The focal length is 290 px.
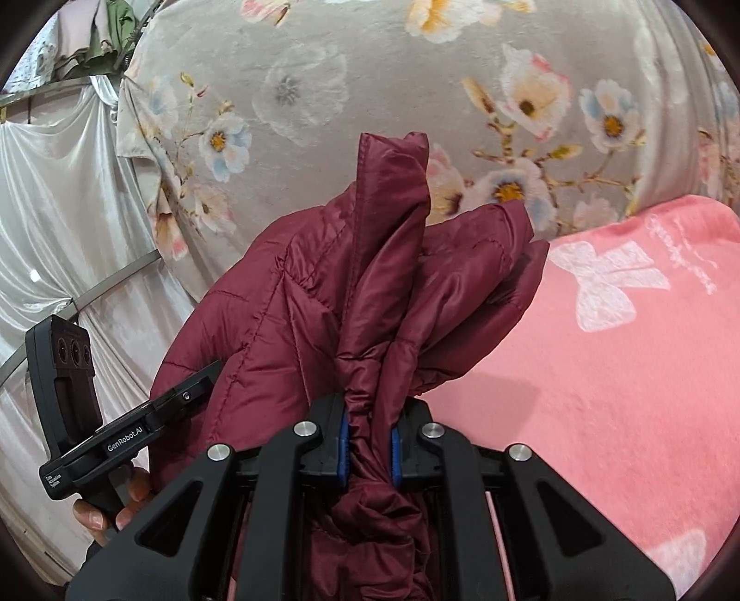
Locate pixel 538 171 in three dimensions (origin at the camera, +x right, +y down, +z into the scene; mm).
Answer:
(334, -253, 451)

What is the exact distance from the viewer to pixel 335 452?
0.231 ft

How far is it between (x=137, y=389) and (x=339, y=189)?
70.1 cm

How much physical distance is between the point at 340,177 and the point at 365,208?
48.4 cm

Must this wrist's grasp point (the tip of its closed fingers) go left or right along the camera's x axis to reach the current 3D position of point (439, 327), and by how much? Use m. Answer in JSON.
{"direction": "right", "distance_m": 0.022}

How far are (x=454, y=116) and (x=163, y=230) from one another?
0.769 metres

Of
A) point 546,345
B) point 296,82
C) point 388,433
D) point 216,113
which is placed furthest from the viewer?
point 216,113

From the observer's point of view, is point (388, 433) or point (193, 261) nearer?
point (388, 433)

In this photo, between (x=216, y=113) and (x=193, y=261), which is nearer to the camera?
(x=216, y=113)

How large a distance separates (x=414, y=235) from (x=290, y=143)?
1.710 feet

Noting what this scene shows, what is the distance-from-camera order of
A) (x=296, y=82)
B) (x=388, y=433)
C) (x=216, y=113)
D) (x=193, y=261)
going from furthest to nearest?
1. (x=193, y=261)
2. (x=216, y=113)
3. (x=296, y=82)
4. (x=388, y=433)

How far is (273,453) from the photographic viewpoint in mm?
66

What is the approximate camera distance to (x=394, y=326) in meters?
0.101

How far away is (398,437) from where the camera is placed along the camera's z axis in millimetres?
79

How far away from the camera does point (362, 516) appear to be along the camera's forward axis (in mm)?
70

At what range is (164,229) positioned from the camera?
0.629 metres

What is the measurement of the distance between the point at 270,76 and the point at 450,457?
62.5cm

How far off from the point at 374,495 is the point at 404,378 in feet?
0.131

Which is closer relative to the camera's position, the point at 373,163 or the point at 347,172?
the point at 373,163

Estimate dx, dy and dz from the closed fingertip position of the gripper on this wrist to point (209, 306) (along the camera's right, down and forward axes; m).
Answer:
(-0.115, -0.032, 0.051)

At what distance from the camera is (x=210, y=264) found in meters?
0.765

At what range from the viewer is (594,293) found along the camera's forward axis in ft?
1.212

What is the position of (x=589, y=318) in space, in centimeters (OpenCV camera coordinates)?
(33.6, 2.9, 33.9)

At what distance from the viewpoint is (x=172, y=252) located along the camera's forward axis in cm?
65.7

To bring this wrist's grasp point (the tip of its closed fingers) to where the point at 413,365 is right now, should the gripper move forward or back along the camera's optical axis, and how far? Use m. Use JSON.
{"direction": "back", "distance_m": 0.039}

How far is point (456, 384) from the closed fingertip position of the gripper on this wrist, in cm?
30.4

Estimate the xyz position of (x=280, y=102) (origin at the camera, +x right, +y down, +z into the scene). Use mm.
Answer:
(-175, -385, 441)
